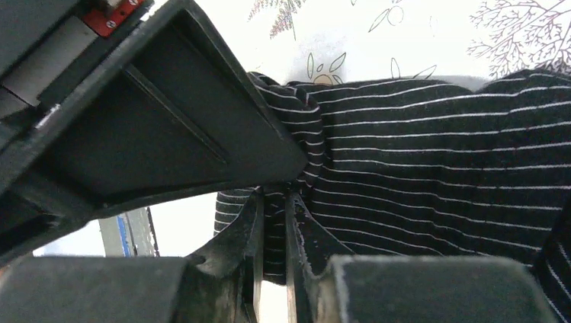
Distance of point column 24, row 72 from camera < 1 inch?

no

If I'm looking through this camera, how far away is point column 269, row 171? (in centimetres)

Close to 13.1 centimetres.

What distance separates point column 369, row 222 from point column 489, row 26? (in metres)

Around 0.081 metres, point to point.

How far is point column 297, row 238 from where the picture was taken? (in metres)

0.093 metres or so.

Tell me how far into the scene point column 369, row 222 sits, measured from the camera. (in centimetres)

Around 13.6 centimetres.

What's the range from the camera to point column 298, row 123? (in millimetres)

I'd say 139 millimetres.

